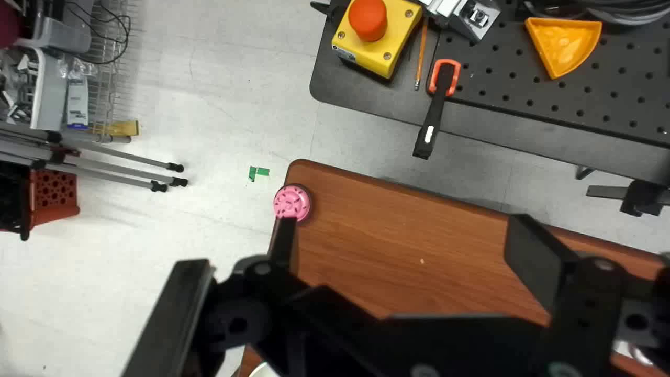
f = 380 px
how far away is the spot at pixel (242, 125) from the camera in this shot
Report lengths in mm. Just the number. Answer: 1288
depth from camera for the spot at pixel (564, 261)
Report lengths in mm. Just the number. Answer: 126
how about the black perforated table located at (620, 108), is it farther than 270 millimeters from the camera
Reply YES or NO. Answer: YES
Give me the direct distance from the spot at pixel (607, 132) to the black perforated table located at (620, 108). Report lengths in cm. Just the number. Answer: 2.8
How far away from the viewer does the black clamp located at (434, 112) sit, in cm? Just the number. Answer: 42.1
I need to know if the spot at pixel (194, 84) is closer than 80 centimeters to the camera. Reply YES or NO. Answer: NO
